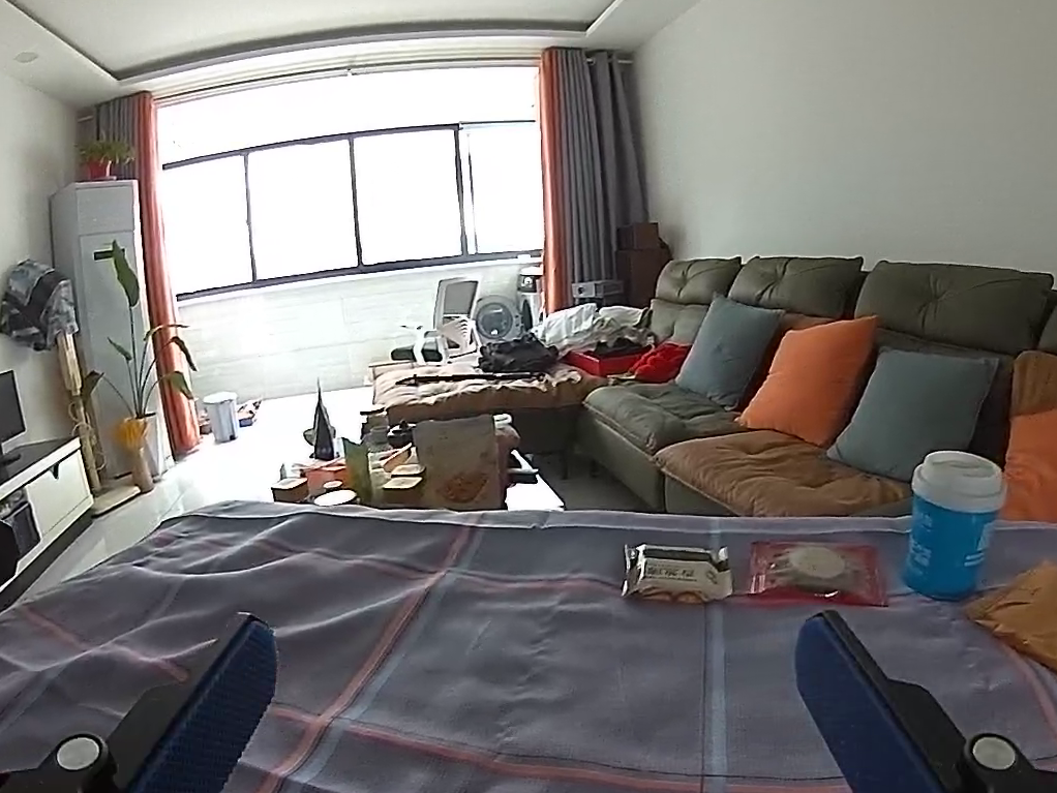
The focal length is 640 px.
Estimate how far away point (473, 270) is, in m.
4.840
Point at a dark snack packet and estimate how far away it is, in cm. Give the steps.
Pixel: (676, 572)
Edges: (625, 569), (730, 577)
Size in the image = √((730 − 625)² + (577 − 569)²) = 105 px
True size ≈ 6.2 cm
Distance from the camera = focal length × true size ÷ size in the image = 640 × 6.2 ÷ 105 = 37.8 cm
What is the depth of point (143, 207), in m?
3.025
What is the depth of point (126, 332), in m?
2.837
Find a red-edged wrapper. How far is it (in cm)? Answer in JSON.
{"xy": [816, 575], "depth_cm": 33.7}
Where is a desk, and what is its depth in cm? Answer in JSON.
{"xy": [542, 761], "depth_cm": 22.8}
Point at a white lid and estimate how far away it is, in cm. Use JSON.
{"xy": [959, 480], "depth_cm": 28.9}
